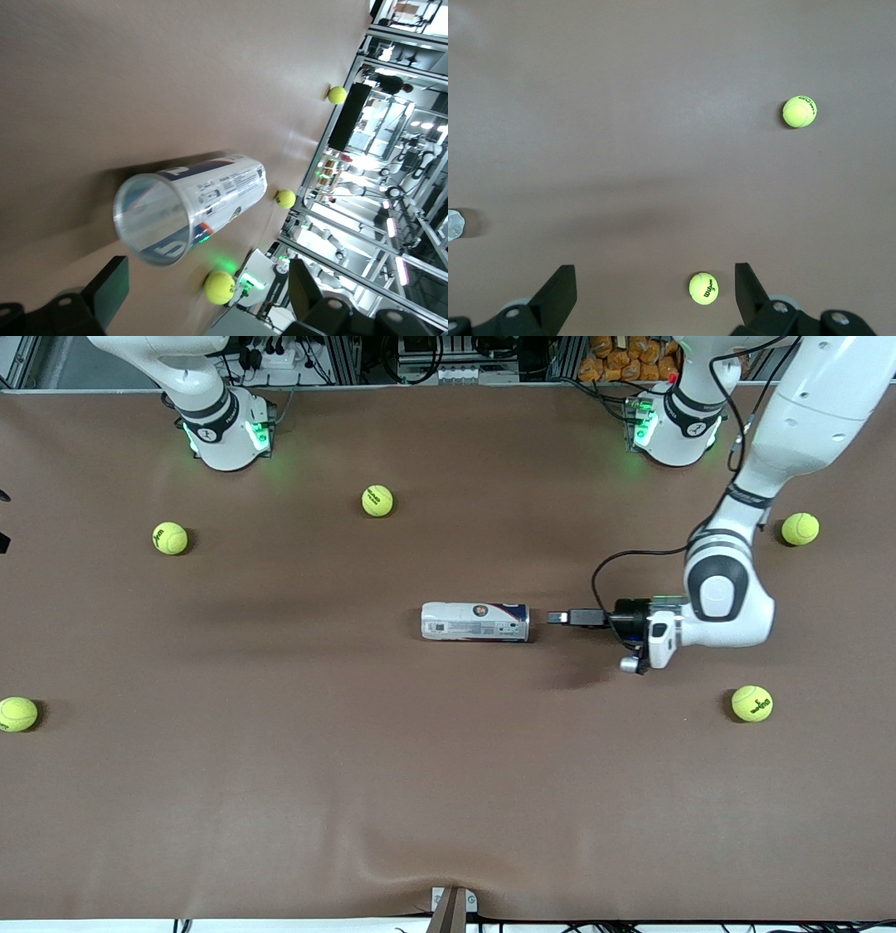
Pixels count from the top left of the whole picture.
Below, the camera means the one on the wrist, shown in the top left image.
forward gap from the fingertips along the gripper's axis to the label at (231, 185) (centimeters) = 10.6
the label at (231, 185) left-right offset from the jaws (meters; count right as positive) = 0.015
